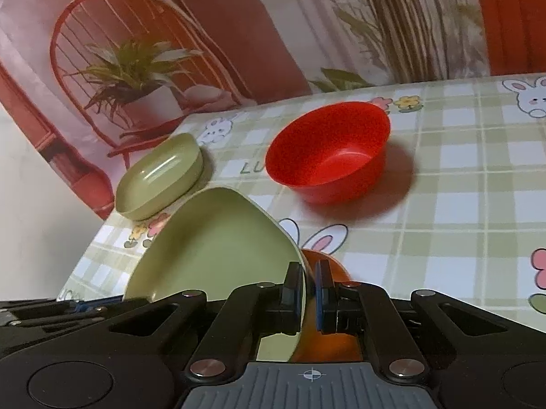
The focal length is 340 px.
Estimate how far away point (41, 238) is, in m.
0.950
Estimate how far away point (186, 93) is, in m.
0.595
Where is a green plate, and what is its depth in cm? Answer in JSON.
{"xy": [171, 168], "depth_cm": 48.9}
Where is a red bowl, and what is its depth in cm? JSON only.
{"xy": [327, 156], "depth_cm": 34.8}
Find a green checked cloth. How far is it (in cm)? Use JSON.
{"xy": [483, 184], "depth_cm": 25.5}
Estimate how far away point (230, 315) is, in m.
0.078
